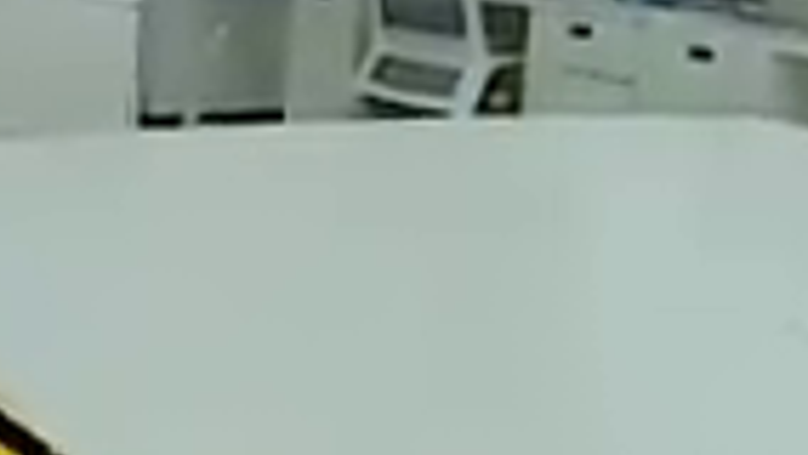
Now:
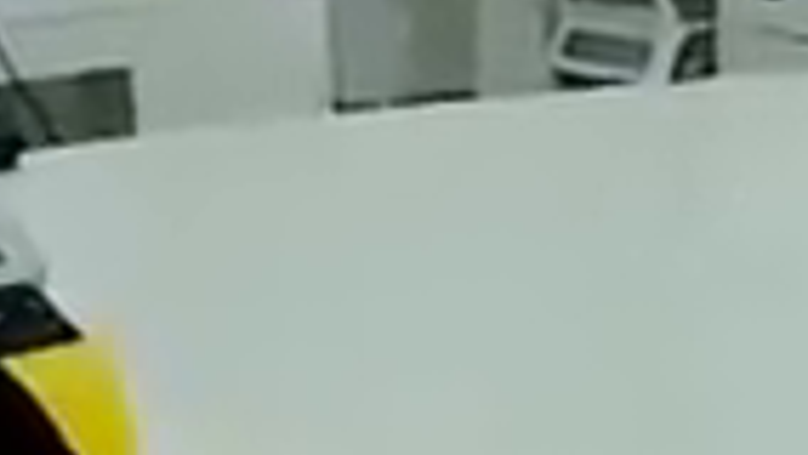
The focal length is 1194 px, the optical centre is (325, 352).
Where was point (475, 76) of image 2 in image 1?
[282, 97]
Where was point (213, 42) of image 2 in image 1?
[25, 46]
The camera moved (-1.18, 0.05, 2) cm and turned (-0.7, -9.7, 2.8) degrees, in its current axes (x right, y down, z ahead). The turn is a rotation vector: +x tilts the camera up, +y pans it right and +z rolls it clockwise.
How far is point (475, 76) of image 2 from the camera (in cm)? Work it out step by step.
Same point in image 1: (282, 97)
Lens distortion: small
Corrected for the turn = (282, 97) rotated by (0.7, 9.7, -2.8) degrees = (472, 77)
Shift in x = 472 - 475 = -3 px, too small to triangulate
Estimated depth ≈ 414.0 cm
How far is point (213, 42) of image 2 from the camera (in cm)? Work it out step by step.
Same point in image 1: (25, 46)
Lens distortion: too large to triangulate
Estimated depth ≈ 207.3 cm
